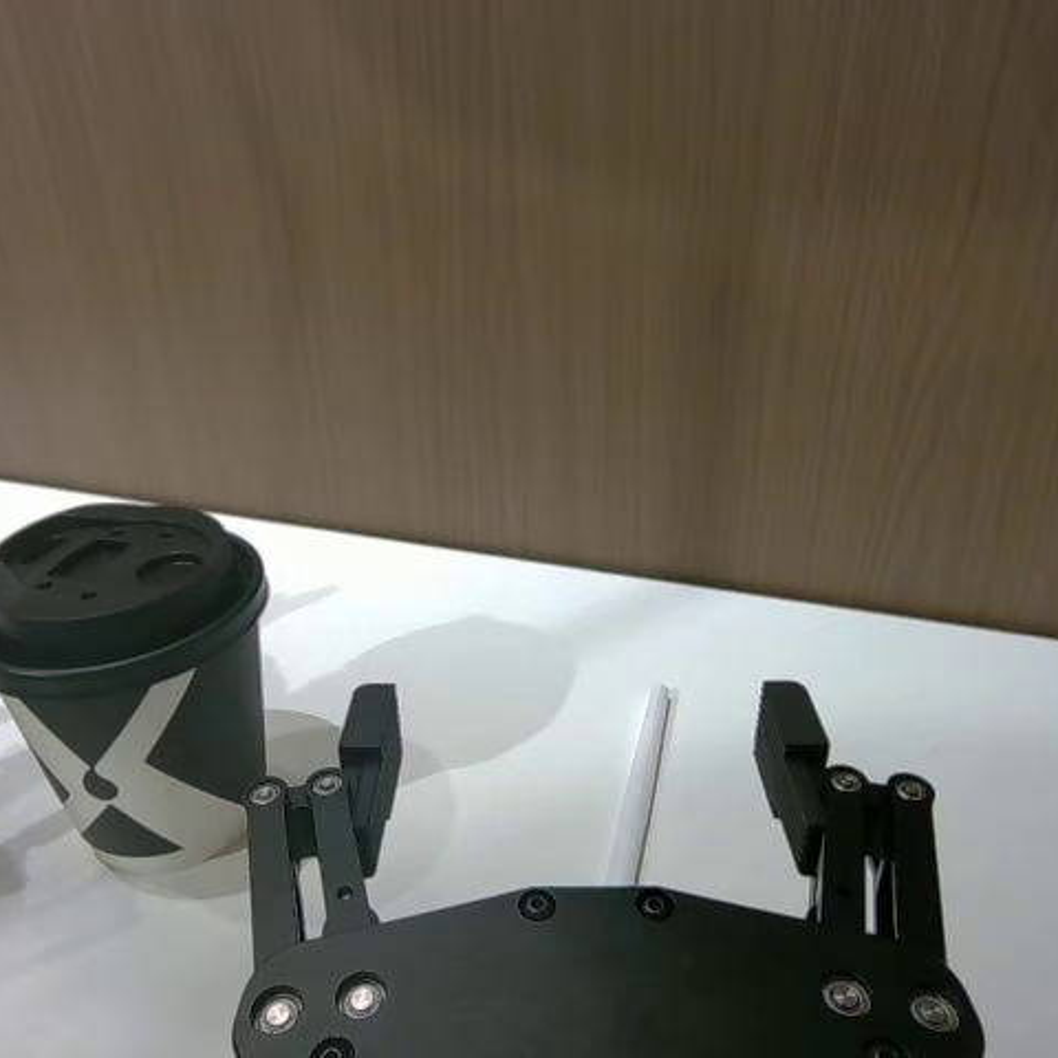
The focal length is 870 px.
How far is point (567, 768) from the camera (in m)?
0.335
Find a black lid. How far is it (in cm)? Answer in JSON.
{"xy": [106, 583], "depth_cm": 25.9}
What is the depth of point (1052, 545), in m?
0.373
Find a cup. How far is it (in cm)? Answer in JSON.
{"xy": [111, 627], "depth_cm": 24.3}
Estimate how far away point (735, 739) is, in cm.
34.5
